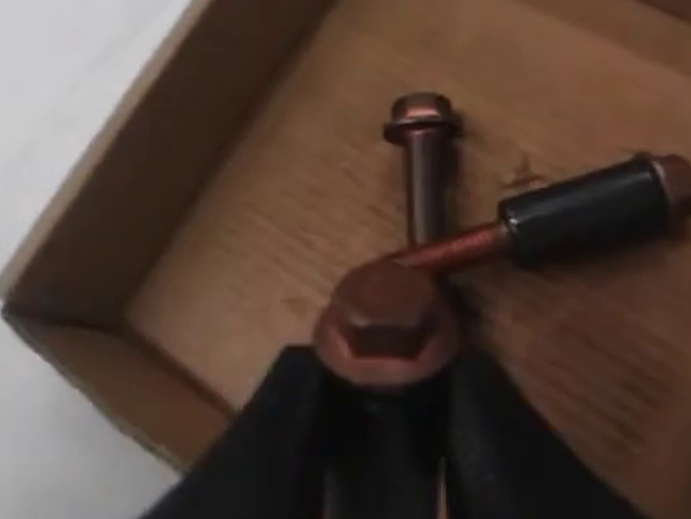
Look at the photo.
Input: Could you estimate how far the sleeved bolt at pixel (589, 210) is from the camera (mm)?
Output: 189
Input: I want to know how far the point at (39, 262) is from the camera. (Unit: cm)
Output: 20
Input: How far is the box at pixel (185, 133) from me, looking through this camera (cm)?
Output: 21
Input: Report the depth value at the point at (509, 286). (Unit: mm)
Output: 208
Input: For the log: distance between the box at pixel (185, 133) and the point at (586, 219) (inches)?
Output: 4
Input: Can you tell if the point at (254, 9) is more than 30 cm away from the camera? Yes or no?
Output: no
